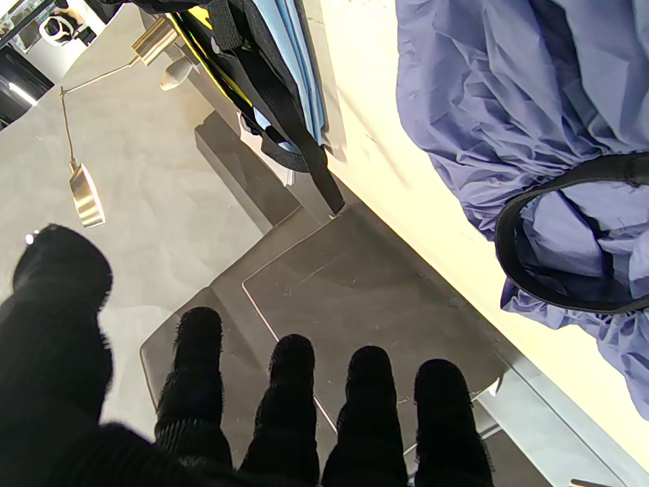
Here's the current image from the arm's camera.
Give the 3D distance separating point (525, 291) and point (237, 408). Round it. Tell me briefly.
roughly 46 cm
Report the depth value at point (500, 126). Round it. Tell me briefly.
Roughly 17 cm from the viewpoint.
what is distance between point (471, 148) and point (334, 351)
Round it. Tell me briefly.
Somewhere around 39 cm.
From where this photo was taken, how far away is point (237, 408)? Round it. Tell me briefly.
54 cm, roughly.
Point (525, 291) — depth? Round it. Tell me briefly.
Depth: 22 cm.
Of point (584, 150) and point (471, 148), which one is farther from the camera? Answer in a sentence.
The farther one is point (471, 148).
